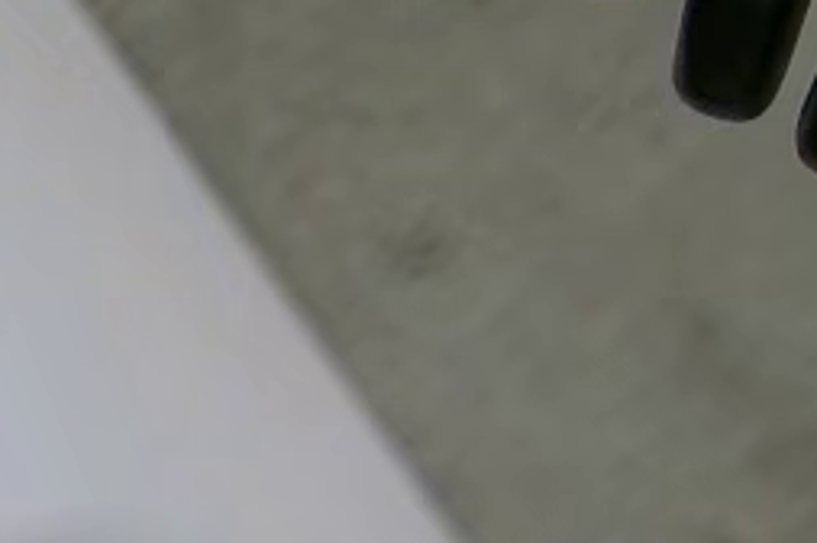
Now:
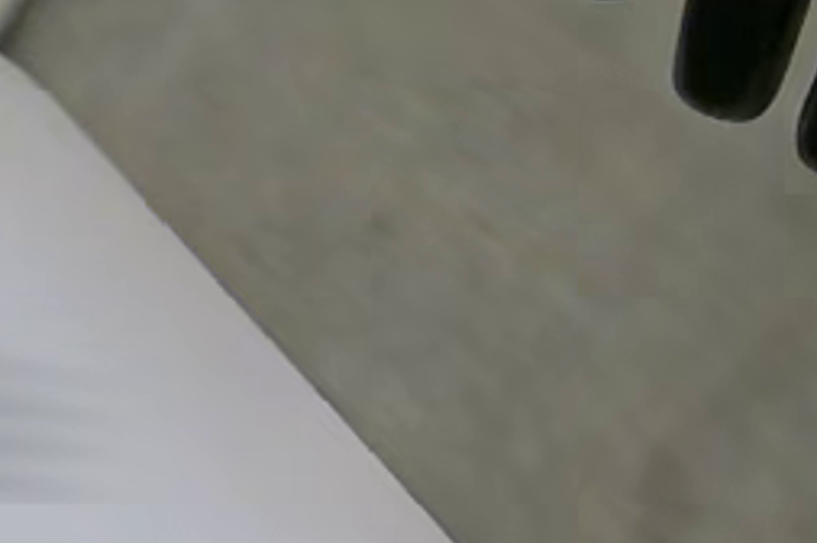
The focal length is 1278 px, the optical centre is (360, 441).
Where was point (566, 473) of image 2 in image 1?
out of view
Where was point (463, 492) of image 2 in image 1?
out of view
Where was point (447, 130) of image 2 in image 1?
out of view
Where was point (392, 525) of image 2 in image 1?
out of view
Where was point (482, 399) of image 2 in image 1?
out of view
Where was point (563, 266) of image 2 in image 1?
out of view
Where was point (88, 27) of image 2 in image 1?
out of view
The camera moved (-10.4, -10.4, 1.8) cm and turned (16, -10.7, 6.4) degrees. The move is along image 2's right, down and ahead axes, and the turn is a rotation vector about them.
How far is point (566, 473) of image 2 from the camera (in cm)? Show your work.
In image 1: out of view, so can't triangulate
Estimated depth ≈ 69.5 cm
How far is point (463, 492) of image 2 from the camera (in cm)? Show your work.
In image 1: out of view, so can't triangulate
Estimated depth ≈ 72.7 cm
